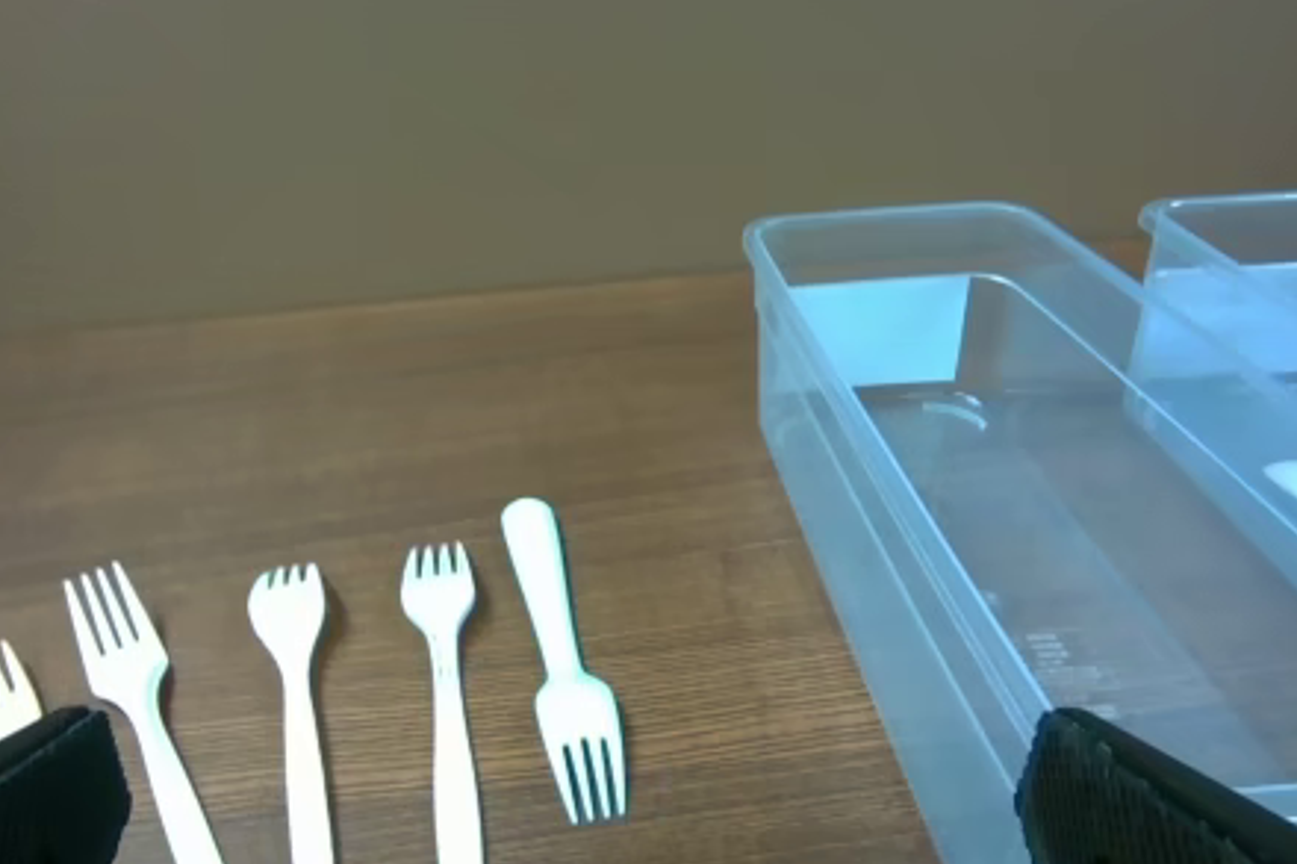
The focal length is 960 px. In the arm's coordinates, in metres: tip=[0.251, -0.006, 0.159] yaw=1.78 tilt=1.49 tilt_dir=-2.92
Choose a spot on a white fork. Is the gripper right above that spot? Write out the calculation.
White fork: at (122, 653)
Going straight down, the gripper lands: below the picture
Offset right in the picture: about -0.180 m
Offset up in the picture: about 0.194 m
Picture right, in the arm's axes = (cos(yaw), sin(yaw)) = (cos(1.78), sin(1.78)) = (-0.208, 0.978)
Picture up, in the arm's axes = (-sin(yaw), cos(yaw)) = (-0.978, -0.208)
Move = offset right * picture right + offset up * picture up = -0.180 * (-0.208, 0.978) + 0.194 * (-0.978, -0.208) = (-0.152, -0.216) m
Goal = tip + move = (0.251, -0.006) + (-0.152, -0.216) = (0.099, -0.222) m
Length of the move = sqrt((-0.152)^2 + (-0.216)^2) = 0.264 m
Lined up (within 0.02 m)? 0.264 >= 0.02, so no
